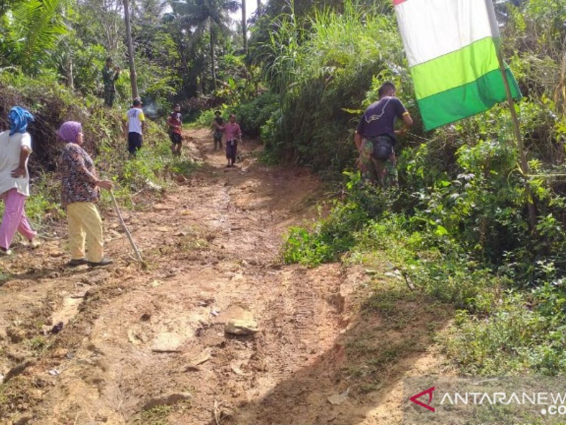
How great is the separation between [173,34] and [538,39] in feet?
106

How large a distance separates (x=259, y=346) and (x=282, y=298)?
94 cm

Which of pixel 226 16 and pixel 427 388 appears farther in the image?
pixel 226 16

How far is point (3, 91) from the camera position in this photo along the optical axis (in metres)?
8.45

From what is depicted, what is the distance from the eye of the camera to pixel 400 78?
791cm

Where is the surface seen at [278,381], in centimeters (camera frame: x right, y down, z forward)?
(-3, 107, 351)

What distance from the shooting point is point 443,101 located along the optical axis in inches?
190

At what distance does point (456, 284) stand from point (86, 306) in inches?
120

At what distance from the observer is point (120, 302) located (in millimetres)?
4730

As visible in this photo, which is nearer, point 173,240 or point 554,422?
point 554,422

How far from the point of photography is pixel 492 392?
9.35ft

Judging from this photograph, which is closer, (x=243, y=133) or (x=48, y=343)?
(x=48, y=343)

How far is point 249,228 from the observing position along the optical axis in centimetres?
788

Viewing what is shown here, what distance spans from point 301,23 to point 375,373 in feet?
47.2

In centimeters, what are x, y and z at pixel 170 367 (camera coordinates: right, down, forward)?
(-76, 104, 373)

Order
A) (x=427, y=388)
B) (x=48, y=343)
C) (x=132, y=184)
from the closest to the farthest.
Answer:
1. (x=427, y=388)
2. (x=48, y=343)
3. (x=132, y=184)

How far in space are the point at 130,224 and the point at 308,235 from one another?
9.70 feet

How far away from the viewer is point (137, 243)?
6.97 meters

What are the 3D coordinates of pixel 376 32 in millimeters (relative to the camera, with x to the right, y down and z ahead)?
(1639, -3133, 9691)

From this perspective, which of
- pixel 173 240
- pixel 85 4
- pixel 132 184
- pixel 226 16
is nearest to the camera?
pixel 173 240

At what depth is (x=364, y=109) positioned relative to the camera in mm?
8575

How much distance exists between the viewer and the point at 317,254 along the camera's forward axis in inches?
230

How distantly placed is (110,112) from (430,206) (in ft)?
28.8
